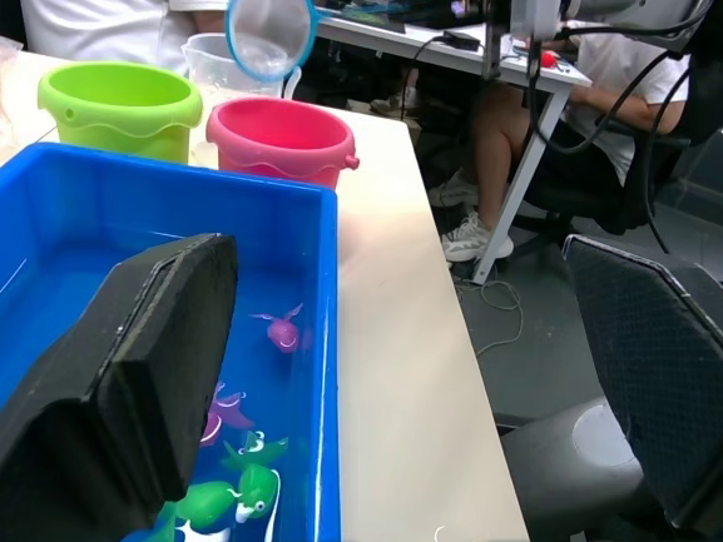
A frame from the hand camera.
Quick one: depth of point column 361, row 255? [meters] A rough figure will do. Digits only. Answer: 0.43
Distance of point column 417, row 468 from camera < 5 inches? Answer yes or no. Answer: No.
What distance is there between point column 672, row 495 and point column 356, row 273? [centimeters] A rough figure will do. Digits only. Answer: 35
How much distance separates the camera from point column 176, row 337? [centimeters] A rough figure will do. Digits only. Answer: 7
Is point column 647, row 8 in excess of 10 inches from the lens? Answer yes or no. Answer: Yes.
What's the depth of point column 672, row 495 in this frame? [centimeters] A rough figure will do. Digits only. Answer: 7
